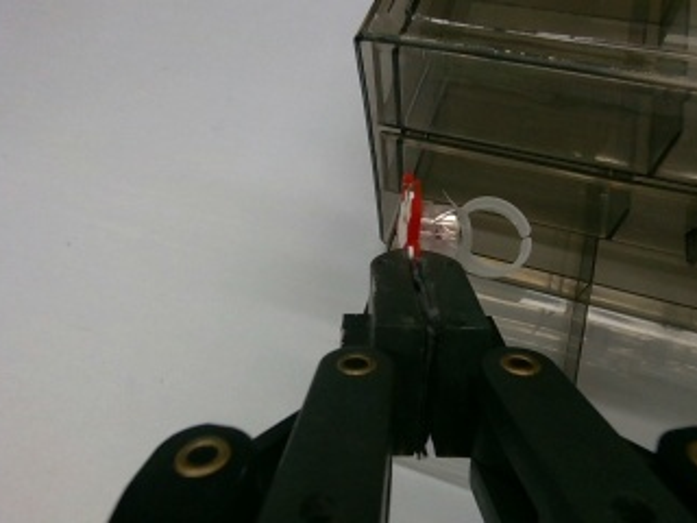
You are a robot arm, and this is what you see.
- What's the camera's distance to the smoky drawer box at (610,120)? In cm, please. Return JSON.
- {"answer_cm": 11.4}
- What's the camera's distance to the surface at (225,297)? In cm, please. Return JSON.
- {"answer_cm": 20.5}
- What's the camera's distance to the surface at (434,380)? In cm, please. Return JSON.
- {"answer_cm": 7.6}
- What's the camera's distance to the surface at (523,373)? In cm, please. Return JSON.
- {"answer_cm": 6.8}
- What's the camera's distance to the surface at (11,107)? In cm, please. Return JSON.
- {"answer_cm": 28.5}
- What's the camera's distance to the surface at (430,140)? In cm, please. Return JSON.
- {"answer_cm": 14.3}
